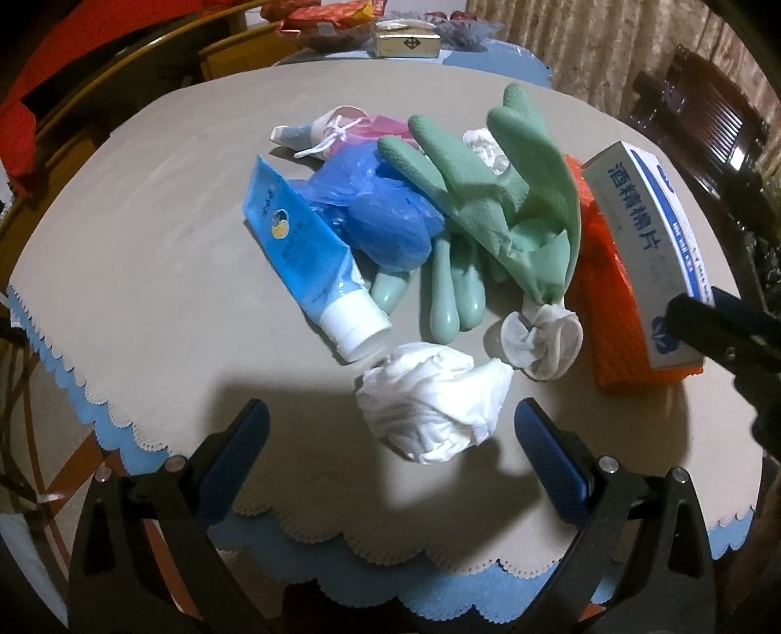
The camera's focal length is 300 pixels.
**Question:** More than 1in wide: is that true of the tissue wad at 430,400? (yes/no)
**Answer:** Yes

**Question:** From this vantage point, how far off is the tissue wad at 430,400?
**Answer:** ~9.6cm

